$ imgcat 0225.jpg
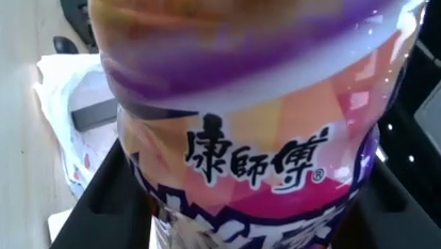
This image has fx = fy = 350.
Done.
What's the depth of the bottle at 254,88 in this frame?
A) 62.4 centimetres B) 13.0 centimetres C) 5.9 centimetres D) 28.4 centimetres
C) 5.9 centimetres
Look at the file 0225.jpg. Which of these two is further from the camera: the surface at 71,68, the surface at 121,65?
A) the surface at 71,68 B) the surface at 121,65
A) the surface at 71,68
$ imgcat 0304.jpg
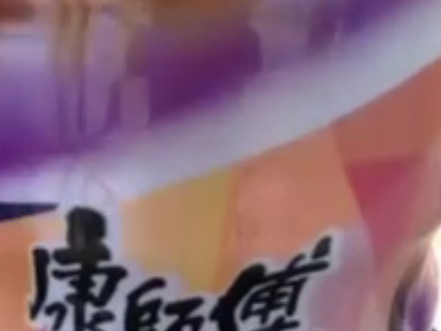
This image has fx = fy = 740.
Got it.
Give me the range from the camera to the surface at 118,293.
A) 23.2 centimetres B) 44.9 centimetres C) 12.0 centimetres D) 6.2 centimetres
D) 6.2 centimetres
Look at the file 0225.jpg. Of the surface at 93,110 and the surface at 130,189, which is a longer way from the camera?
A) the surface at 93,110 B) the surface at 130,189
A) the surface at 93,110
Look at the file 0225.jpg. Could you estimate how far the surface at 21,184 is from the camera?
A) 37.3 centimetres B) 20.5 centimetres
A) 37.3 centimetres
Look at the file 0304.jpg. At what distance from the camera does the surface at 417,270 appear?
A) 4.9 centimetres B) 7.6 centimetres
B) 7.6 centimetres
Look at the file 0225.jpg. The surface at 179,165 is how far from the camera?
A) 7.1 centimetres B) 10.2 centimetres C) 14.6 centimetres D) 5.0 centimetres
A) 7.1 centimetres
